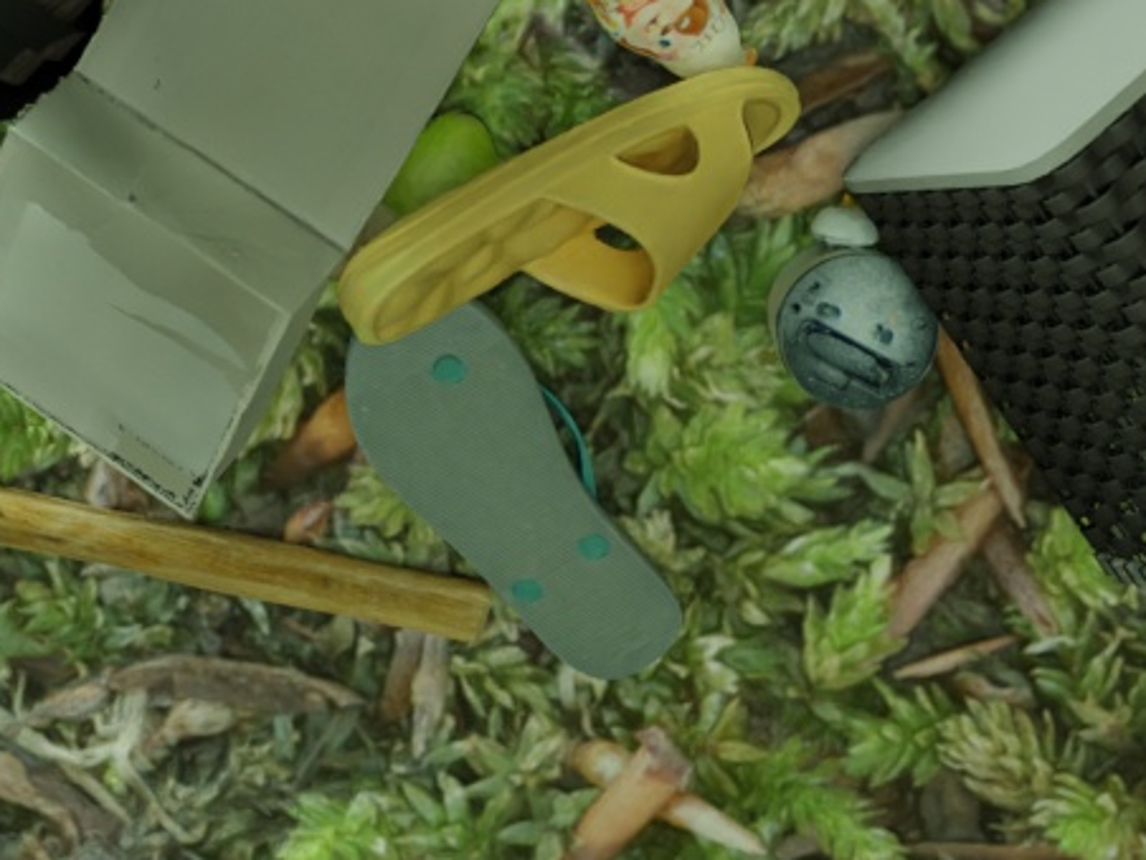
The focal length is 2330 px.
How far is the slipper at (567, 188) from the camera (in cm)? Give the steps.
Edges: (345, 322), (800, 100)
Physical size across the line of sight ~ 24.7 cm
Size in the image = sqrt((800 - 345)**2 + (322 - 100)**2) = 506 px
Distance = focal length * physical size / size in the image = 2330 * 24.7 / 506 = 113.7 cm
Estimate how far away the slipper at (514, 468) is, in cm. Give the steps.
Edges: (399, 341), (633, 676)
Physical size across the line of sight ~ 21.6 cm
Size in the image = sqrt((633 - 399)**2 + (676 - 341)**2) = 409 px
Distance = focal length * physical size / size in the image = 2330 * 21.6 / 409 = 123.1 cm
